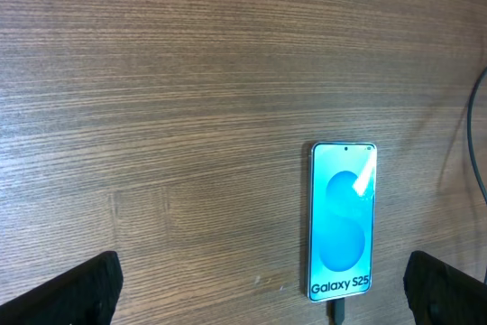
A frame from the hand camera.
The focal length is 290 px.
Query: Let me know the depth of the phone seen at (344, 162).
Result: 26.7 centimetres.
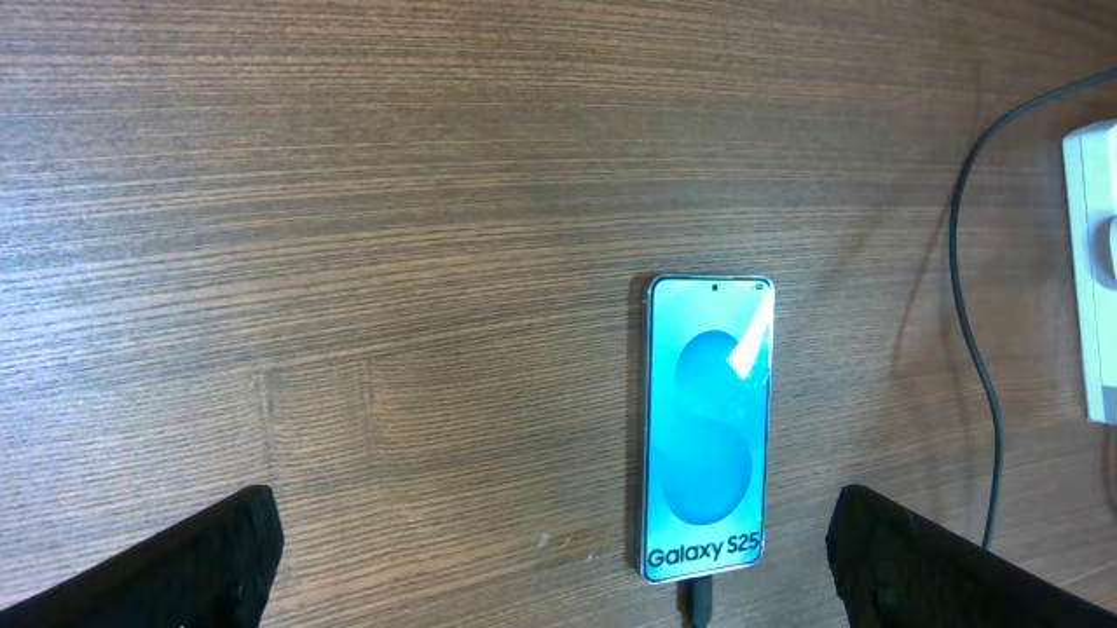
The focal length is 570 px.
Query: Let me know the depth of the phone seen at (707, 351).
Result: 26.8 centimetres.
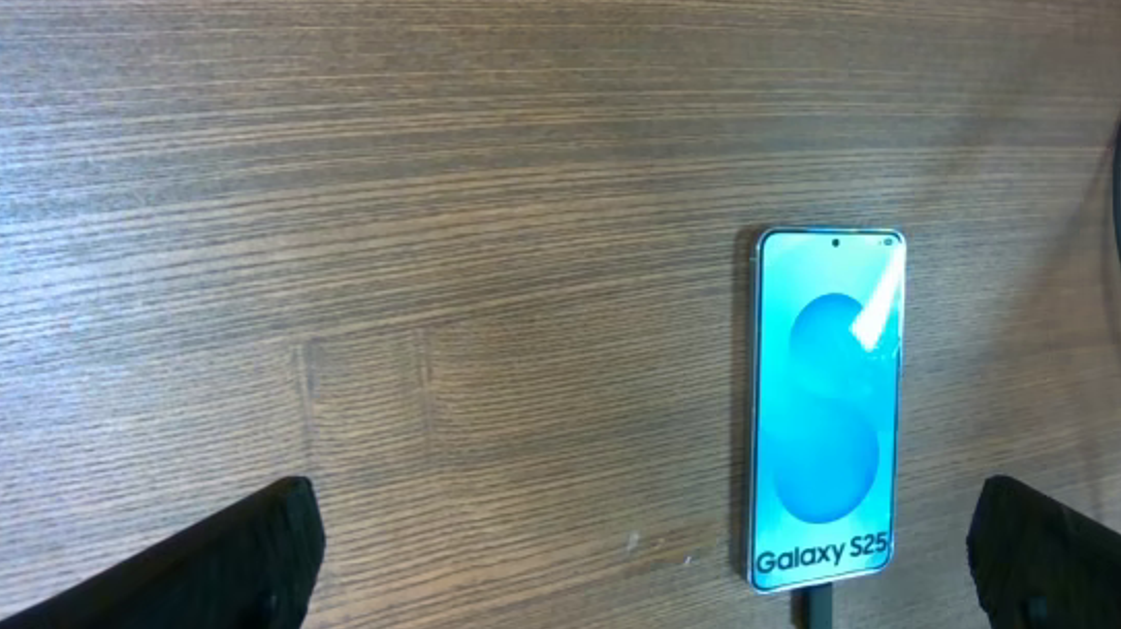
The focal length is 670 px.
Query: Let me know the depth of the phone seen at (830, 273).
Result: 26.7 centimetres.
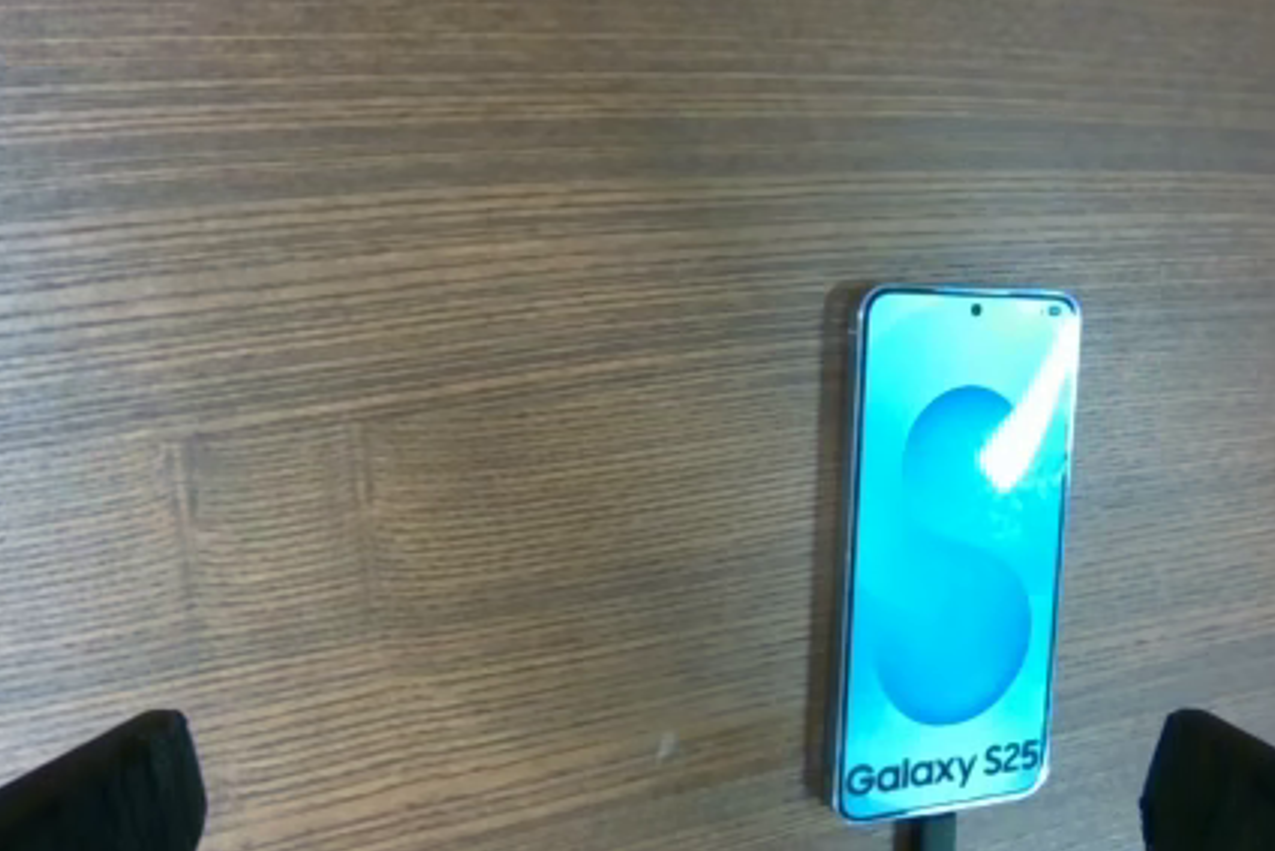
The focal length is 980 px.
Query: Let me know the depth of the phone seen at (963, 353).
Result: 25.9 centimetres.
